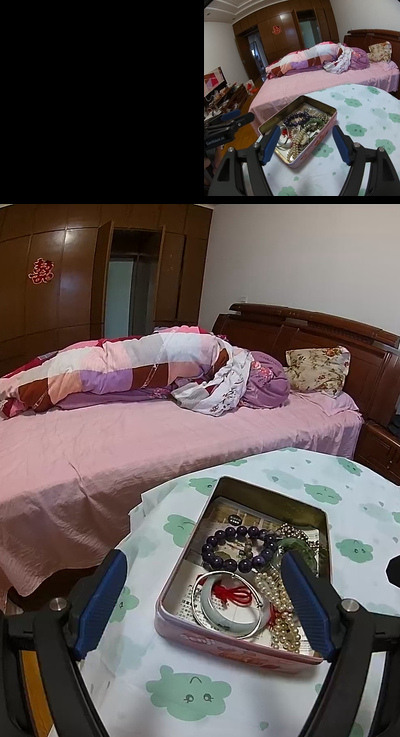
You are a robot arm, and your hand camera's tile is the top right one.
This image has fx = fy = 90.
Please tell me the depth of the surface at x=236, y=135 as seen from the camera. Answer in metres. 1.104
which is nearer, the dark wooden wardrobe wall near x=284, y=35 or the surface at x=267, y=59 dark wooden wardrobe wall near x=284, y=35
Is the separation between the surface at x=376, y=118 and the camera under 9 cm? No.
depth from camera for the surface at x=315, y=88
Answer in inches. 30.0
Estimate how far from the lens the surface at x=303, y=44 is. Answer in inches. 100.5
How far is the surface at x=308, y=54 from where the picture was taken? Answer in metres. 1.031
